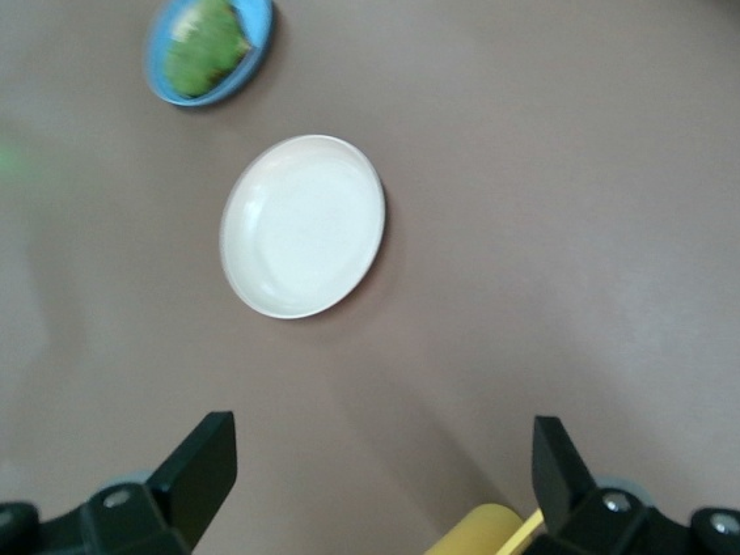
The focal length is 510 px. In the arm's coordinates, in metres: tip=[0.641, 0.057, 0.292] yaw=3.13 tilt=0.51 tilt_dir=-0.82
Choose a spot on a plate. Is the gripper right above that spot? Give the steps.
Plate: pixel (304, 214)
Spot straight below the gripper: (533, 390)
Gap right in the image ≈ -0.233 m
Gap up in the image ≈ 0.185 m
Image right, in the arm's axes = (cos(yaw), sin(yaw)) = (cos(3.13), sin(3.13)) = (-1.000, 0.012)
Image up, in the arm's axes = (-sin(yaw), cos(yaw)) = (-0.012, -1.000)
Move = gap right * image right + gap up * image up = -0.233 * (-1.000, 0.012) + 0.185 * (-0.012, -1.000) = (0.231, -0.188) m
New position = tip + move = (0.641, 0.057) + (0.231, -0.188) = (0.872, -0.131) m
Length of the move = sqrt(0.231^2 + (-0.188)^2) = 0.298 m
Lined up (within 0.02 m)? 0.298 >= 0.02, so no
